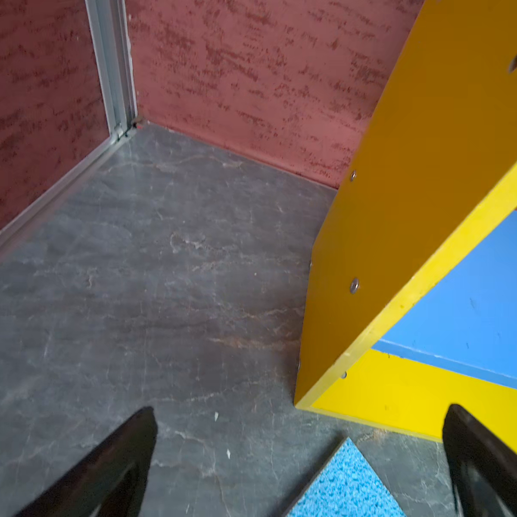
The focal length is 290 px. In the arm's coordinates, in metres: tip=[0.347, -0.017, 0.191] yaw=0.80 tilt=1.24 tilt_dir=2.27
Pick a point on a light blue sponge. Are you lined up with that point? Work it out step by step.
Light blue sponge: at (346, 492)
Spot straight below the gripper: (231, 493)
Gap right in the image ≈ 0.090 m
Gap up in the image ≈ 0.002 m
Image right, in the arm's axes = (cos(yaw), sin(yaw)) = (cos(0.80), sin(0.80)) = (0.697, 0.717)
Image up, in the arm's axes = (-sin(yaw), cos(yaw)) = (-0.717, 0.697)
Move = gap right * image right + gap up * image up = 0.090 * (0.697, 0.717) + 0.002 * (-0.717, 0.697) = (0.061, 0.066) m
New position = tip + move = (0.347, -0.017) + (0.061, 0.066) = (0.408, 0.049) m
Distance to move = sqrt(0.061^2 + 0.066^2) = 0.090 m
Lined up (within 0.02 m)? 0.090 >= 0.02, so no
